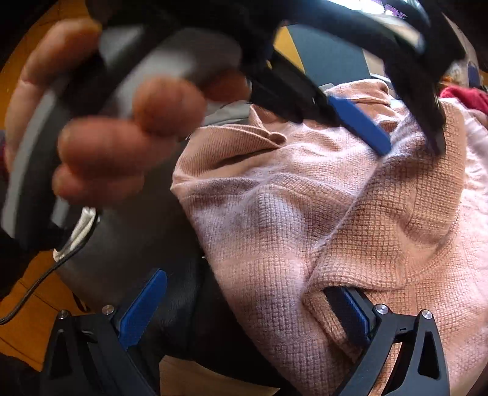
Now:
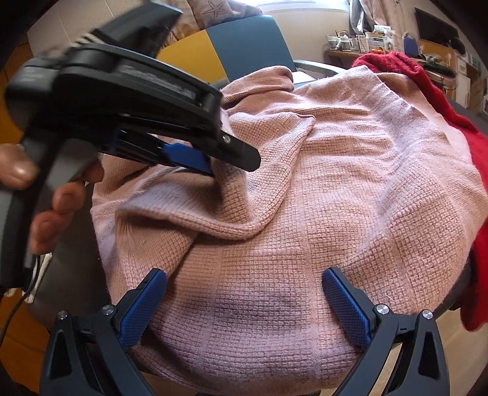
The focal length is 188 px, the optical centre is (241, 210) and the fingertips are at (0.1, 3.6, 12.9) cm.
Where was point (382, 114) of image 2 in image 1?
[475, 147]
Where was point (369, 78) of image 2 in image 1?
[462, 112]
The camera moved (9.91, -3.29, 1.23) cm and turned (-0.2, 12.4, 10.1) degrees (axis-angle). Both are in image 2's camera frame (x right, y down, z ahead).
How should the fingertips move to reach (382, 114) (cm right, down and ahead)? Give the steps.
Match in image 1: (475, 147)
Lens distortion: too large to triangulate
Depth by eye ≈ 13.9 cm
Right of the camera ≈ 15.2 cm
Down from the camera ≈ -10.3 cm
Offset = (right, down, depth) − fingertips = (15.2, -10.3, 13.9) − (0.1, 3.6, 12.9) = (15.1, -13.9, 1.0) cm
Between the fingers? no
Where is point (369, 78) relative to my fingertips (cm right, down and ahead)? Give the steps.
Match in image 1: (462, 112)
Lens distortion: too large to triangulate
Depth by eye ≈ 15.1 cm
Right of the camera ≈ 16.4 cm
Down from the camera ≈ -16.9 cm
Offset = (right, down, depth) − fingertips = (16.4, -16.9, 15.1) − (0.1, 3.6, 12.9) = (16.3, -20.5, 2.2) cm
Between the fingers? no
